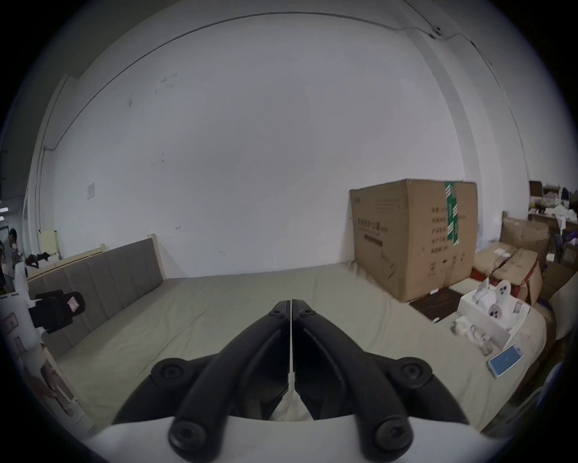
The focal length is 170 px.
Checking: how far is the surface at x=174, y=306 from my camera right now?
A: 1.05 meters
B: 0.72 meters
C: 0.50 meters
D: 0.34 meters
B: 0.72 meters
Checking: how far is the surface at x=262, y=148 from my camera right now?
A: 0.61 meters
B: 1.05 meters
B: 1.05 meters
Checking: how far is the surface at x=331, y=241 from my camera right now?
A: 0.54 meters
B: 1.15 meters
B: 1.15 meters
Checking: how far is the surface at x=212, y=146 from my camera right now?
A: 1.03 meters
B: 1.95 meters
A: 1.03 meters
